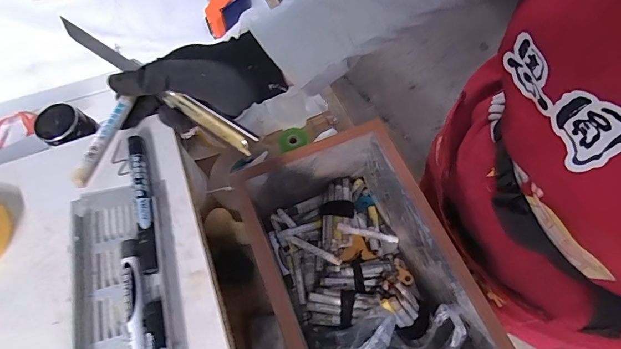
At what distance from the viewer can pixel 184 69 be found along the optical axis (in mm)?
307

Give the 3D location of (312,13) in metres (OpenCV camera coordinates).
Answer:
(0.002, -0.134, 0.304)

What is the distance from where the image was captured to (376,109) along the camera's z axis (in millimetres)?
1491

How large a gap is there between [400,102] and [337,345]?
46.95 inches

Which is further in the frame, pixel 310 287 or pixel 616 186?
pixel 310 287

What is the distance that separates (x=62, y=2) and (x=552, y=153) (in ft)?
3.906

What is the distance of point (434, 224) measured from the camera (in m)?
0.460

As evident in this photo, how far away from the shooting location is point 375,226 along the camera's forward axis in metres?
0.630

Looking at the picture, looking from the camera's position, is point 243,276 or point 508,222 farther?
point 243,276

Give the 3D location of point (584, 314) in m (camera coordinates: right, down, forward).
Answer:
(0.274, 0.141, 0.365)

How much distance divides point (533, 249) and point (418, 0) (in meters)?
0.247

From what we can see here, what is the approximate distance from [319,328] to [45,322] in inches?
13.86

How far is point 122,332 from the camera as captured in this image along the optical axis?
271 mm

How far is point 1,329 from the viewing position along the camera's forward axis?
0.278 meters

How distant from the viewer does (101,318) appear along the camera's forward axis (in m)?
0.274

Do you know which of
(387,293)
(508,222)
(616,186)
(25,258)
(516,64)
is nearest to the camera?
(616,186)

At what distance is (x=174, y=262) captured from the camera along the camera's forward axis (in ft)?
0.966

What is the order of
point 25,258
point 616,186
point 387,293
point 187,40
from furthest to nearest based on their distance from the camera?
point 187,40
point 387,293
point 25,258
point 616,186

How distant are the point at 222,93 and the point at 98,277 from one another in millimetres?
181

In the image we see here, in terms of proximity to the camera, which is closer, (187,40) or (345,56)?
(345,56)

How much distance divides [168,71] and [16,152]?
615mm

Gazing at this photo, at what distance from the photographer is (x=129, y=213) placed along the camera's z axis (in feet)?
1.032

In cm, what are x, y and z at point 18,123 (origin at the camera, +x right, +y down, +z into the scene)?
(-64.7, -11.4, 80.8)
